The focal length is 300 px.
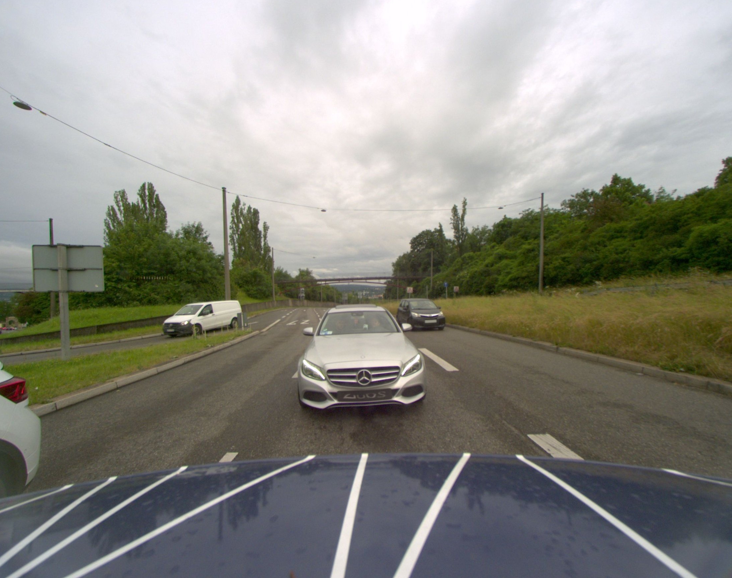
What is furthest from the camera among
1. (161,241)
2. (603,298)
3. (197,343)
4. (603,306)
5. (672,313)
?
(161,241)

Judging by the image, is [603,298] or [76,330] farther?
[76,330]

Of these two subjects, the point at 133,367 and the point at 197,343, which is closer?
the point at 133,367

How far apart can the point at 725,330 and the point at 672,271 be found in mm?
23303

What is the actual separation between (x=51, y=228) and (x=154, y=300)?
541 inches

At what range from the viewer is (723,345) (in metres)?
5.33

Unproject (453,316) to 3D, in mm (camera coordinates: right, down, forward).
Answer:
(4595, 1495, 15785)

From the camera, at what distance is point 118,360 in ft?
28.7

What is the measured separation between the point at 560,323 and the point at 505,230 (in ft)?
236

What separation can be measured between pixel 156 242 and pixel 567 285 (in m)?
41.4

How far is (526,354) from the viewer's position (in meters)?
8.23

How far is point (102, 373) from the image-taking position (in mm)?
6915

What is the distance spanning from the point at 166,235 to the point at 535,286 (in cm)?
4381

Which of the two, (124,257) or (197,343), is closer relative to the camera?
(197,343)

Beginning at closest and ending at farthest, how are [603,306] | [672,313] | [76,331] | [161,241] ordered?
1. [672,313]
2. [603,306]
3. [76,331]
4. [161,241]

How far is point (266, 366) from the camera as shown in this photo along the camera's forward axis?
7.86 metres

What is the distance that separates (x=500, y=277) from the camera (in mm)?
42014

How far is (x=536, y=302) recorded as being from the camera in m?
12.0

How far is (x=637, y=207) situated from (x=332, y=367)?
154 feet

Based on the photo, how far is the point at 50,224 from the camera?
29.5 m

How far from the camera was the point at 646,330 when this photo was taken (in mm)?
6416

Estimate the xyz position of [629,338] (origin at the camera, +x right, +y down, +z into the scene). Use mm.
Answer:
(6032, 1150, 6864)

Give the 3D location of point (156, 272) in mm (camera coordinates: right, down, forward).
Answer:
(-19100, -1493, 27611)
